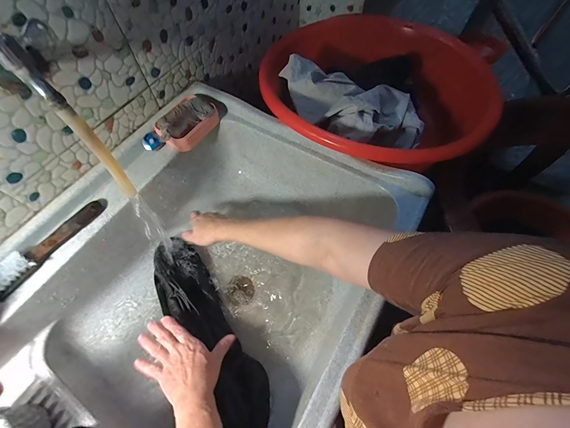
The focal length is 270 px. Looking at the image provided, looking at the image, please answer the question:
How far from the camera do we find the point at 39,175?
444 mm

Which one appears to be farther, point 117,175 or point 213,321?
point 213,321

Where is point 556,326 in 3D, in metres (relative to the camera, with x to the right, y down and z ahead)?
(0.166, 0.069, 0.166)

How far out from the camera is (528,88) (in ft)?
2.25

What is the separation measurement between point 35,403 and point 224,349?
28.3cm

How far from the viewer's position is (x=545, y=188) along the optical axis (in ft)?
2.69

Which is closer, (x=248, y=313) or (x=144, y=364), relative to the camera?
(x=144, y=364)

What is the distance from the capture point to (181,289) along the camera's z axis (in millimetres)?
551

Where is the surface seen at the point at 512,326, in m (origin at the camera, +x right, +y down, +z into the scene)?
(0.151, 0.075, 0.182)

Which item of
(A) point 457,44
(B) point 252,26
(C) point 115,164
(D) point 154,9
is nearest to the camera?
(C) point 115,164

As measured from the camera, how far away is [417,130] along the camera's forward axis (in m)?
0.60

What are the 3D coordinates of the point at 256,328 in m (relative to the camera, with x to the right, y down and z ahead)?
(-0.060, 0.236, 0.564)

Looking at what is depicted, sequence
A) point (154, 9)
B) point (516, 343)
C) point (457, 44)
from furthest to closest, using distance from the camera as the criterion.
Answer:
point (457, 44) → point (154, 9) → point (516, 343)

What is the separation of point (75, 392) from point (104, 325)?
0.14m

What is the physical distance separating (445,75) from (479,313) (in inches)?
25.36

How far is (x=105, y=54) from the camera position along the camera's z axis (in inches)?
17.50

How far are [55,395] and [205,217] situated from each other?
0.36m

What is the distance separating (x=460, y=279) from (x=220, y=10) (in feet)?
2.28

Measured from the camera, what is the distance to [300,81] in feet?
2.04

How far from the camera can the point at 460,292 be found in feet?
0.71

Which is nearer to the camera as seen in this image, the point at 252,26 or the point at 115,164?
the point at 115,164

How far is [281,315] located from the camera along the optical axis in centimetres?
57.8

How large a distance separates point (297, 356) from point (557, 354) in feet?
1.45
